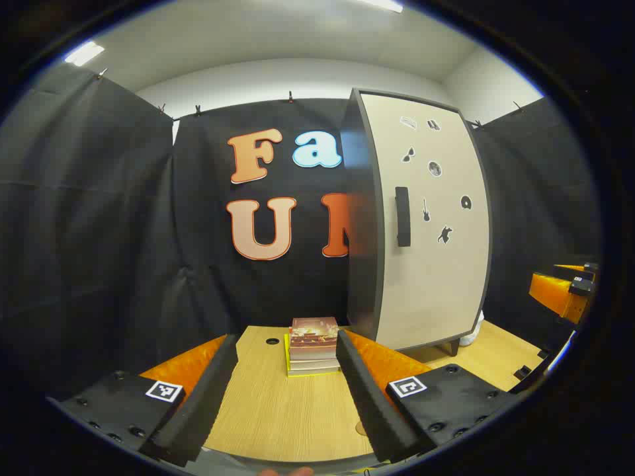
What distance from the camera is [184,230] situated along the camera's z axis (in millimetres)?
868

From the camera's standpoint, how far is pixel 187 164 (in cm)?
87.0

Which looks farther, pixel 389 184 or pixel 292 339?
pixel 292 339

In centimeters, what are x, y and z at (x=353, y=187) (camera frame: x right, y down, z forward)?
(12.3, -18.8, 67.5)

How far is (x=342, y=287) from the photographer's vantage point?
959 millimetres

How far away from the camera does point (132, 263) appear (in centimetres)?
58.0

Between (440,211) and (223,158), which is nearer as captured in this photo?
(440,211)

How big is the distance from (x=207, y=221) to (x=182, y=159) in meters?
0.410

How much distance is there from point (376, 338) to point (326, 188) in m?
0.729

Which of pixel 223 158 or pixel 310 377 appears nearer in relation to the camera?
pixel 310 377

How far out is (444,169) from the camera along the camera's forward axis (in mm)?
460

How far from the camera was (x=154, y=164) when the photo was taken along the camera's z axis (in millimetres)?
708

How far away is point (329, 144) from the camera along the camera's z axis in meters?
0.965

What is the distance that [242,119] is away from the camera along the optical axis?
36.60 inches

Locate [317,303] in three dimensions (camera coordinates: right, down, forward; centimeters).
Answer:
(0.6, 35.0, 96.1)

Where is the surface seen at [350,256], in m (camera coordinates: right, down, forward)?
(0.125, 0.078, 0.775)

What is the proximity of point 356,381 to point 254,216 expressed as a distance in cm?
92.8

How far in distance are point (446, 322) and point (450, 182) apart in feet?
1.428

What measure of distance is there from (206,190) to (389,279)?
923 millimetres

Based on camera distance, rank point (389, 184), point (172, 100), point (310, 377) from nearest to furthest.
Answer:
1. point (389, 184)
2. point (310, 377)
3. point (172, 100)

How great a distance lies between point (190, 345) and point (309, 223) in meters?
0.909

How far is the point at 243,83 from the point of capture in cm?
91.4

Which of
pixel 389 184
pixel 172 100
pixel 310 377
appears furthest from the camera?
pixel 172 100
